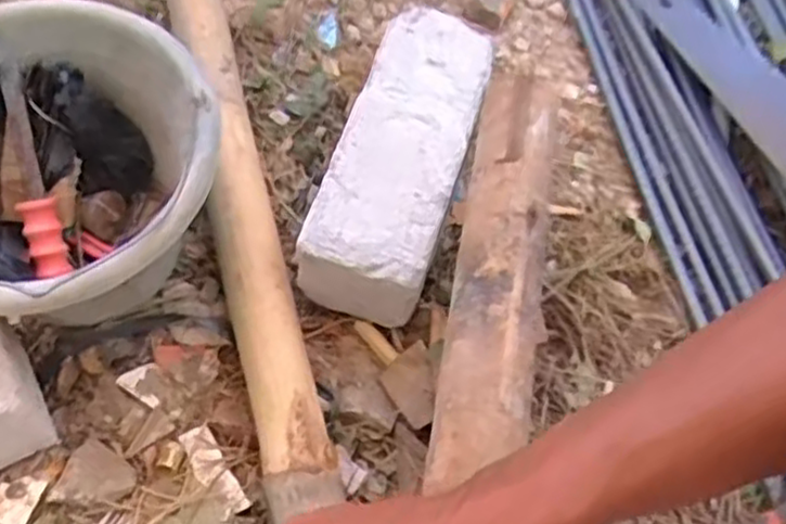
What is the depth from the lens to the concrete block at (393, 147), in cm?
66.7
